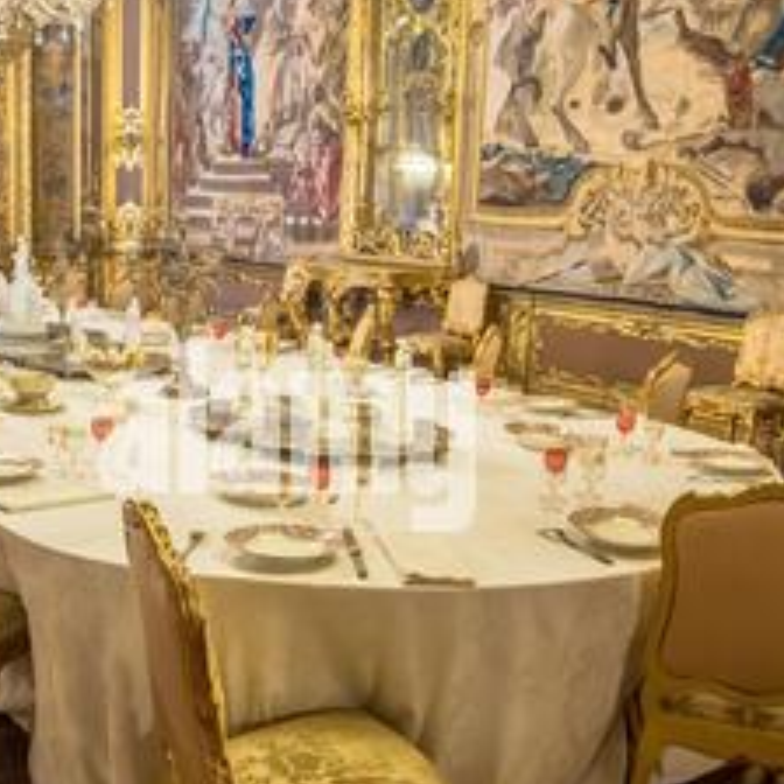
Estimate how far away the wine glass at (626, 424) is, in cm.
372.5
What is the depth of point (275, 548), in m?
2.643
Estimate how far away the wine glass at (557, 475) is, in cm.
311.1
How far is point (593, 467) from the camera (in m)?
3.193
